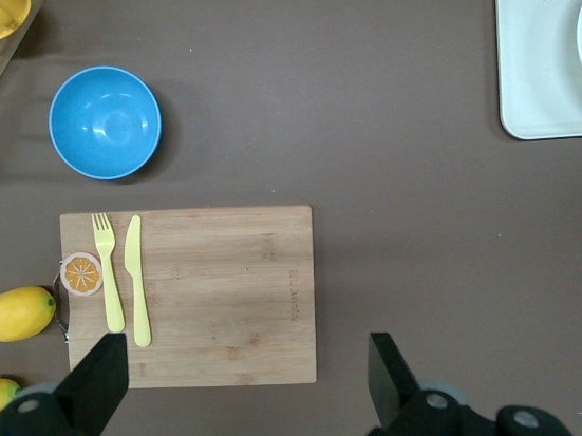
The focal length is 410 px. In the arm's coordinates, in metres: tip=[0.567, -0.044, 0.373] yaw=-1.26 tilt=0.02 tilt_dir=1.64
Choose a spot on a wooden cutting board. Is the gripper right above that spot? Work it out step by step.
Wooden cutting board: pixel (227, 271)
Where the gripper would land: (272, 211)
Error right in the image ≈ -0.061 m
Error up in the image ≈ -0.078 m
Image right, in the arm's axes = (cos(yaw), sin(yaw)) = (cos(-1.26), sin(-1.26)) = (0.306, -0.952)
Image up, in the arm's axes = (-sin(yaw), cos(yaw)) = (0.952, 0.306)
Move = error right × image right + error up × image up = -0.061 × (0.306, -0.952) + (-0.078) × (0.952, 0.306) = (-0.093, 0.034) m
New position = tip + move = (0.567, -0.044) + (-0.093, 0.034) = (0.474, -0.010) m
Distance to move = √((-0.093)² + 0.034²) = 0.099 m
Lined up (within 0.02 m)? 0.099 ≥ 0.02, so no
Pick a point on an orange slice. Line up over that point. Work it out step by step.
Orange slice: pixel (79, 269)
Where the gripper would land: (272, 211)
Error right in the image ≈ -0.253 m
Error up in the image ≈ -0.072 m
Image right, in the arm's axes = (cos(yaw), sin(yaw)) = (cos(-1.26), sin(-1.26)) = (0.306, -0.952)
Image up, in the arm's axes = (-sin(yaw), cos(yaw)) = (0.952, 0.306)
Move = error right × image right + error up × image up = -0.253 × (0.306, -0.952) + (-0.072) × (0.952, 0.306) = (-0.146, 0.219) m
New position = tip + move = (0.567, -0.044) + (-0.146, 0.219) = (0.421, 0.175) m
Distance to move = √((-0.146)² + 0.219²) = 0.263 m
Lined up before the move (within 0.02 m)? 0.263 ≥ 0.02, so no
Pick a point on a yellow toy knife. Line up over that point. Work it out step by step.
Yellow toy knife: pixel (131, 251)
Where the gripper would land: (272, 211)
Error right in the image ≈ -0.185 m
Error up in the image ≈ -0.050 m
Image right, in the arm's axes = (cos(yaw), sin(yaw)) = (cos(-1.26), sin(-1.26)) = (0.306, -0.952)
Image up, in the arm's axes = (-sin(yaw), cos(yaw)) = (0.952, 0.306)
Move = error right × image right + error up × image up = -0.185 × (0.306, -0.952) + (-0.050) × (0.952, 0.306) = (-0.104, 0.161) m
New position = tip + move = (0.567, -0.044) + (-0.104, 0.161) = (0.463, 0.117) m
Distance to move = √((-0.104)² + 0.161²) = 0.192 m
Lined up before the move (within 0.02 m)? 0.192 ≥ 0.02, so no
